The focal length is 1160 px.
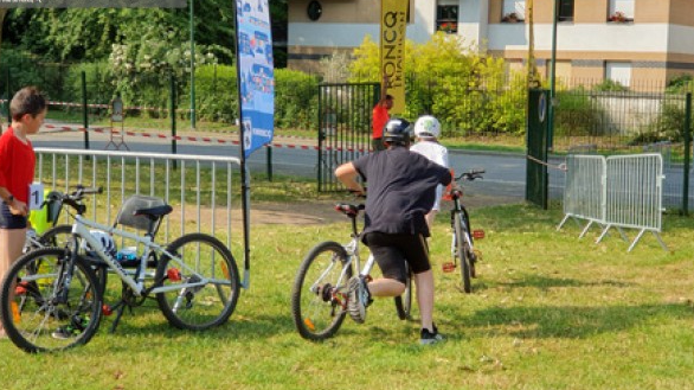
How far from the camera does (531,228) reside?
50.0ft

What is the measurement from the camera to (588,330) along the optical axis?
28.8 feet

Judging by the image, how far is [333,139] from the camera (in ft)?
69.2

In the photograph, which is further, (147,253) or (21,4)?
(21,4)

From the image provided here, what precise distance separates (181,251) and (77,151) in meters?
2.02

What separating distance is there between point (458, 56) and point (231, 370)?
30529 millimetres

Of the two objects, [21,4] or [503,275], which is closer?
[503,275]

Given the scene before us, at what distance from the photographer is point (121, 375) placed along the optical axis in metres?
7.29

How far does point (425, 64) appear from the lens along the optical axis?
36.9 metres

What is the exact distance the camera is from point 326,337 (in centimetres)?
831

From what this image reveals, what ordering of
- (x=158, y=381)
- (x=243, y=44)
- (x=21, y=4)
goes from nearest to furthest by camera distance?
(x=158, y=381), (x=243, y=44), (x=21, y=4)

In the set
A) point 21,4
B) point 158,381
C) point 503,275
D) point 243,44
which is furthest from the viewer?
point 21,4

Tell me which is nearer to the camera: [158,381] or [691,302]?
[158,381]

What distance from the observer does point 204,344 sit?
813 cm

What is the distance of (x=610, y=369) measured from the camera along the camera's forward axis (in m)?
7.58

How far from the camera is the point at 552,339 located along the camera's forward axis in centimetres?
844

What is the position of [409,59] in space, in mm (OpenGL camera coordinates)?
(1983, 4306, -37167)

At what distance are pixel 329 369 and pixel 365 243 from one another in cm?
113

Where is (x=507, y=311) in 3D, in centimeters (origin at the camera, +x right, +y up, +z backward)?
(131, -95, -954)

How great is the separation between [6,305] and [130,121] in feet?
105

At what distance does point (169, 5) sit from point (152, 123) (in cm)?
400

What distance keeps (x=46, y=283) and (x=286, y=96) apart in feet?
98.1

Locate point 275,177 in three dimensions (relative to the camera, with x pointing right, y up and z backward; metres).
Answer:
(-1.37, 0.34, -22.20)
